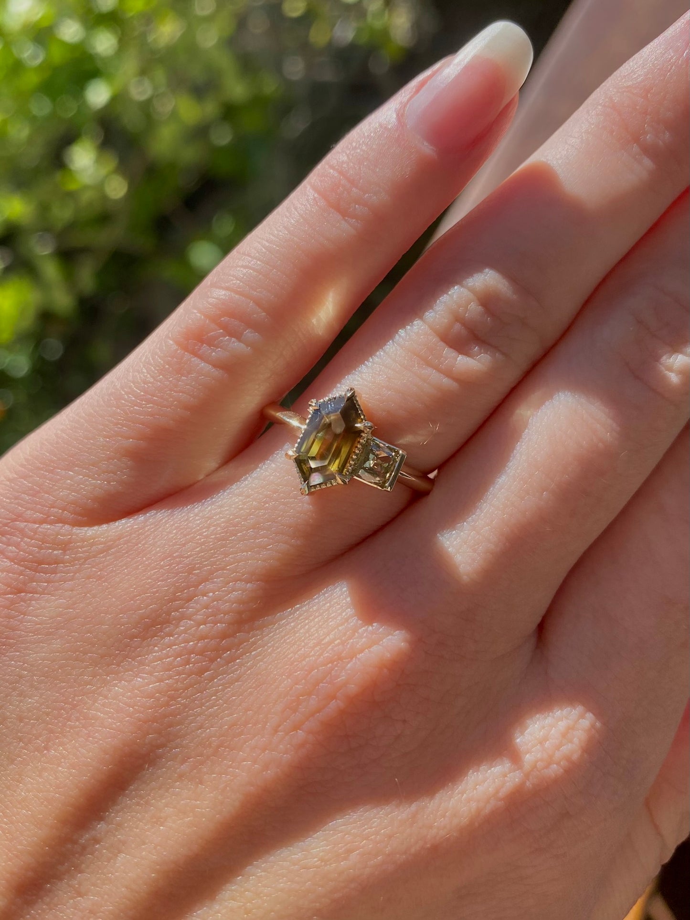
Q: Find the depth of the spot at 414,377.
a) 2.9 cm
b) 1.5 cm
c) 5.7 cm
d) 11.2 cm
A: d
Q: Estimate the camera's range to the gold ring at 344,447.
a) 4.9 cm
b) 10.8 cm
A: b
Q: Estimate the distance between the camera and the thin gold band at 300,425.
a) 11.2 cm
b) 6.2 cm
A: a
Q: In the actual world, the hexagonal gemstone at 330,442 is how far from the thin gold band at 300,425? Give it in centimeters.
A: 0.6 cm
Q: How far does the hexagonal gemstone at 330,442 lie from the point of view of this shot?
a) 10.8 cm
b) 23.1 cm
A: a
